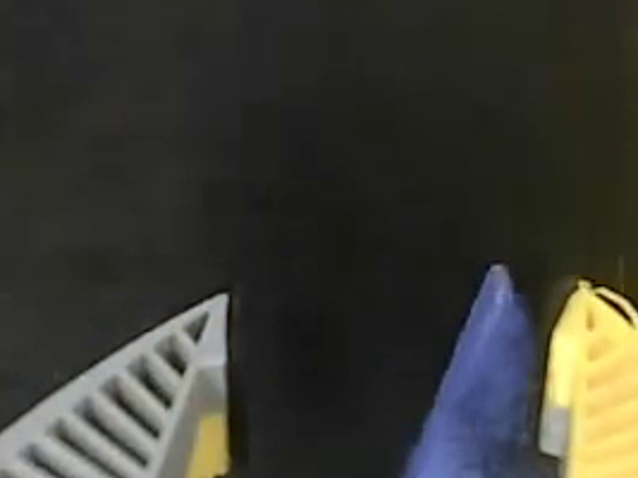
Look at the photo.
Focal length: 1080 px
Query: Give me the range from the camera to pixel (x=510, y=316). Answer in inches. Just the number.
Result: 5.1
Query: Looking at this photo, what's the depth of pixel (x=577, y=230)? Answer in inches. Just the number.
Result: 5.0
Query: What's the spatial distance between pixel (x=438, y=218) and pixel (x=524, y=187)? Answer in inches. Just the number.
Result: 0.4
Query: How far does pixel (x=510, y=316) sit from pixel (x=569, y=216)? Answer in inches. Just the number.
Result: 0.5
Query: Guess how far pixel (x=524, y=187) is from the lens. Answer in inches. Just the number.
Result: 5.0
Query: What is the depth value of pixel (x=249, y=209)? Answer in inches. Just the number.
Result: 5.0
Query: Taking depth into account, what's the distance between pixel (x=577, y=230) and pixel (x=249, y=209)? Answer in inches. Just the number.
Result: 1.5
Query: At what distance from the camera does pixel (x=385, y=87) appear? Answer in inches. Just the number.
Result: 4.9
